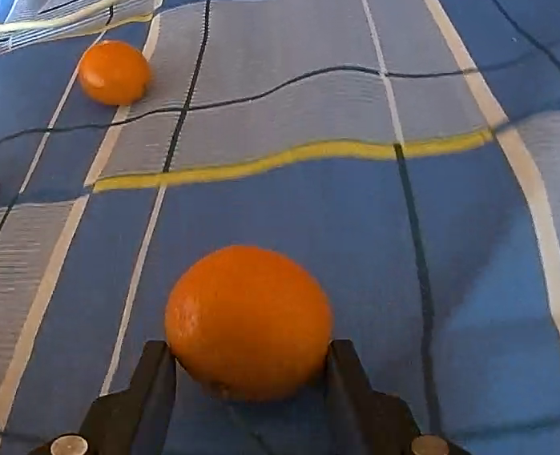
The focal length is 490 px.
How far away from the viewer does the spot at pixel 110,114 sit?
Approx. 23.5 cm.
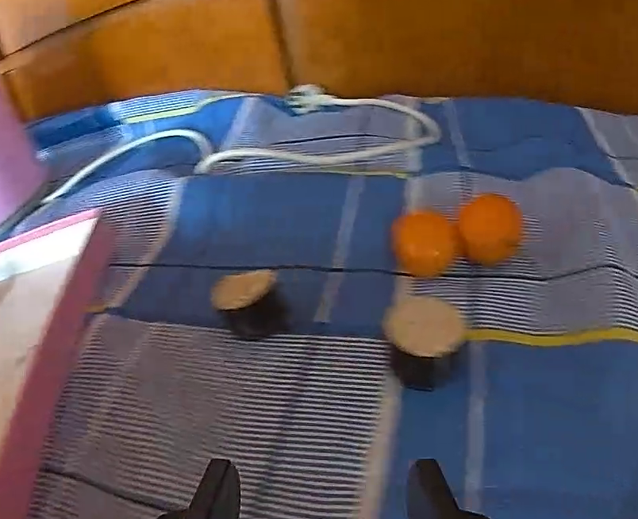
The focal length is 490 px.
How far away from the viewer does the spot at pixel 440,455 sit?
Approx. 17.4 cm.
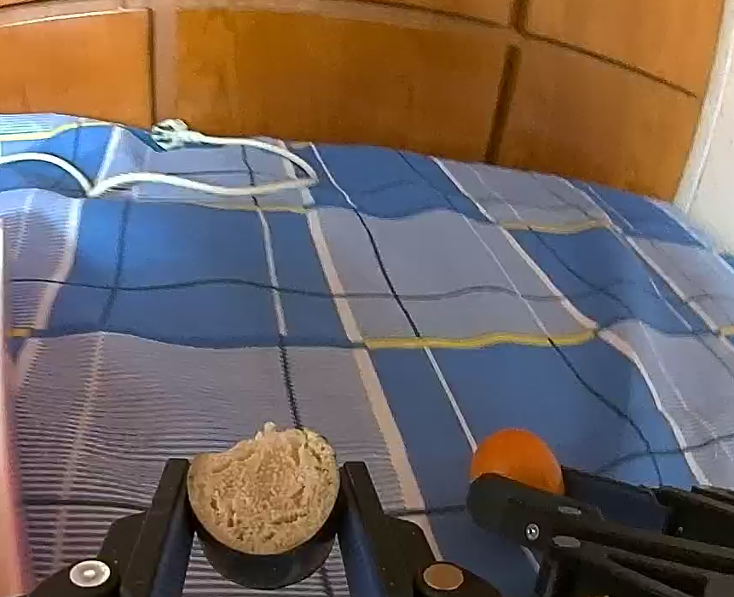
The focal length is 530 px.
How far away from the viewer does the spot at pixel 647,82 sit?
Approx. 61.9 cm.
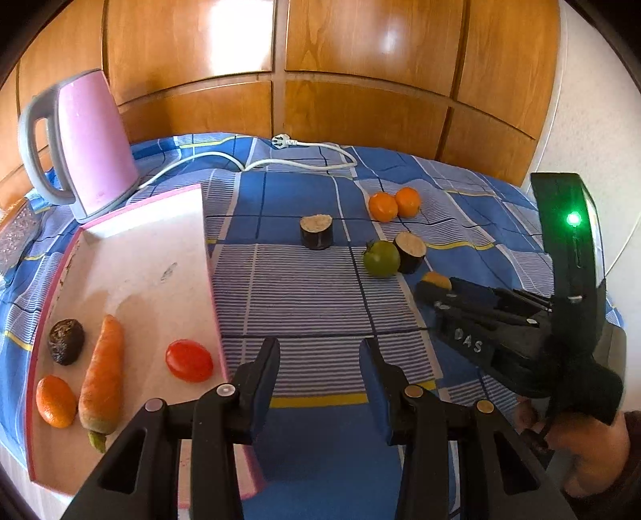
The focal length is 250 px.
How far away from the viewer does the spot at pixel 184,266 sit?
Approx. 20.1 cm.
